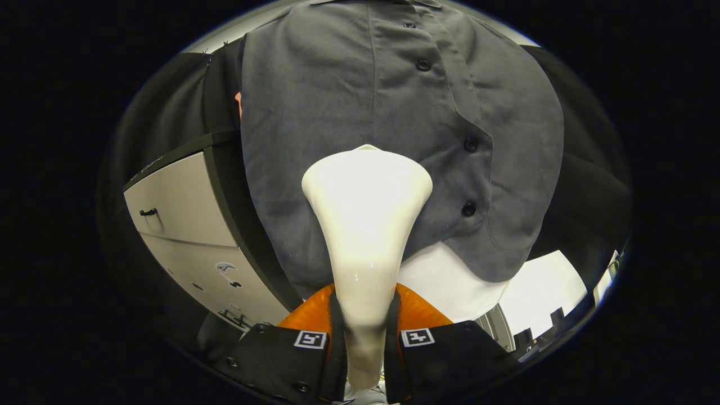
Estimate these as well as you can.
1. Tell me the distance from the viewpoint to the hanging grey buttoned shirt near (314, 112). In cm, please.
14.2 centimetres
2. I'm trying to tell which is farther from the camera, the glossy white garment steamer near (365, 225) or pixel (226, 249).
pixel (226, 249)
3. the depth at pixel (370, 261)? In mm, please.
107 millimetres
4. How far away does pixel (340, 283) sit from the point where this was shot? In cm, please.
10.9 centimetres
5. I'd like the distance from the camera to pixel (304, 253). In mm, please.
182 millimetres
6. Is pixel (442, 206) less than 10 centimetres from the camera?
no
